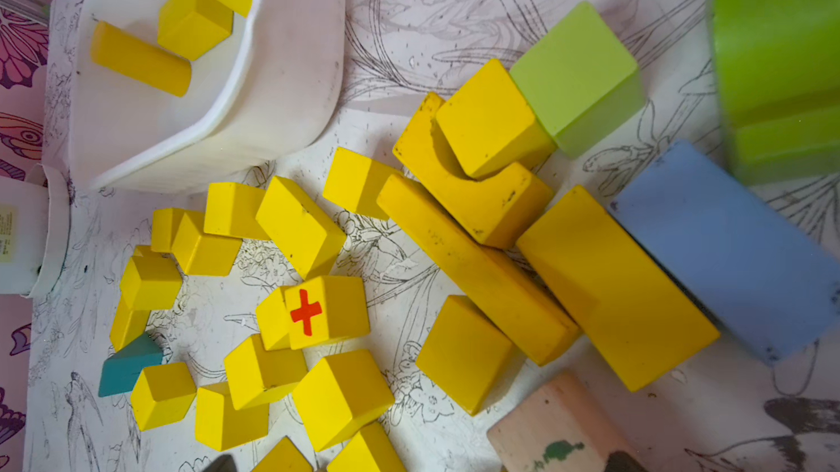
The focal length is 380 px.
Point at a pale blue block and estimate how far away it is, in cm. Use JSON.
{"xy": [759, 274], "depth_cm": 10.5}
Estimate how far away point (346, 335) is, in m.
0.185
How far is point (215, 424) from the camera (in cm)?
22.0
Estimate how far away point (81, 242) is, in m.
0.453
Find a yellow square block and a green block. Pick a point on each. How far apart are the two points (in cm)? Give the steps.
Yellow square block: at (367, 470), depth ≈ 17.6 cm
Green block: at (578, 73), depth ≈ 12.2 cm
Difference in the image plane ≈ 16.4 cm
Depth difference = 17.6 − 12.2 = 5.4 cm
Distance = √(difference in the image plane² + depth difference²) = √(16.4² + 5.4²) = 17.3 cm
